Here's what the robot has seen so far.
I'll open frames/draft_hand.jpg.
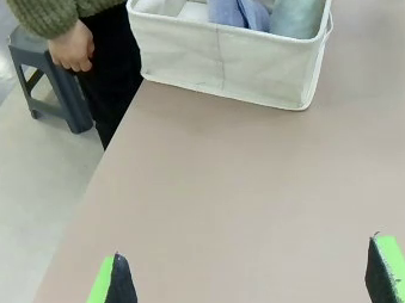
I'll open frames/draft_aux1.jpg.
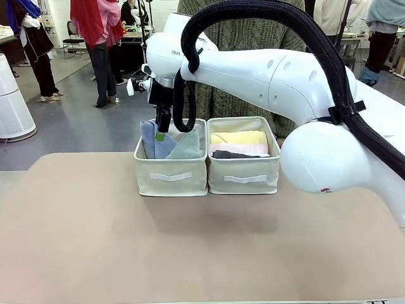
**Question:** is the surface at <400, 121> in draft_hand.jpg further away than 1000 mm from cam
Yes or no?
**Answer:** No.

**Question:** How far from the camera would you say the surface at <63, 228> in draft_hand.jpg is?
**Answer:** 1495 mm.

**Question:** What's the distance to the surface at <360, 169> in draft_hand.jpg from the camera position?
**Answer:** 582 mm.

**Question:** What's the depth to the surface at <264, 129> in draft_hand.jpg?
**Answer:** 627 mm.

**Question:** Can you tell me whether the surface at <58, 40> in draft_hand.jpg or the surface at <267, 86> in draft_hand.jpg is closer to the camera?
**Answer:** The surface at <267, 86> in draft_hand.jpg.

